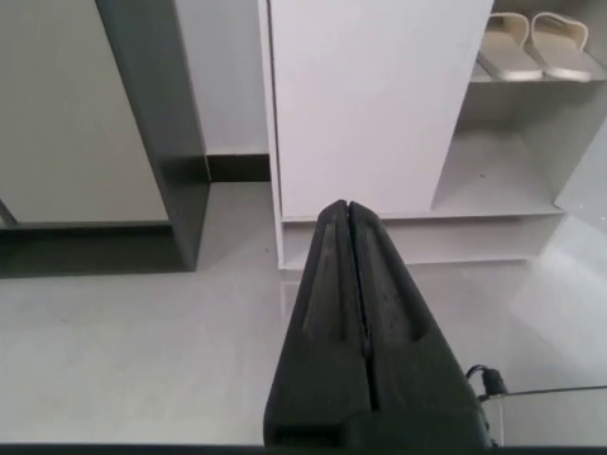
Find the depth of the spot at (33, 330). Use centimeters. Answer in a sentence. The camera sees the spot at (33, 330) at a depth of 80.6 centimeters.
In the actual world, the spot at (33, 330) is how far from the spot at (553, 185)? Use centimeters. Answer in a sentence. The direct distance between the spot at (33, 330) and the spot at (553, 185) works out to 104.8 centimeters.
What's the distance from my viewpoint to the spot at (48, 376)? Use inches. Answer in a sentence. The camera sees the spot at (48, 376) at a depth of 29.4 inches.
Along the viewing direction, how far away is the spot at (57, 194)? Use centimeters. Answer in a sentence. Looking through the camera, the spot at (57, 194) is about 71.1 centimeters away.
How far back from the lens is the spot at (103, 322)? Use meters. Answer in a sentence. From where the picture was taken, the spot at (103, 322) is about 0.816 meters away.
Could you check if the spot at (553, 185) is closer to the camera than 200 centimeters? yep
